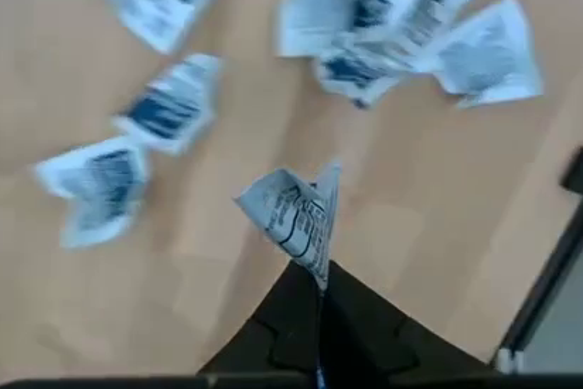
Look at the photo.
Length of the small white packet @ x=170, y=115 (longest side), in mm?

48 millimeters

Is the breadth of the small white packet @ x=170, y=115 smaller than 14 millimeters? Write 1 for yes and 0 for no.

0

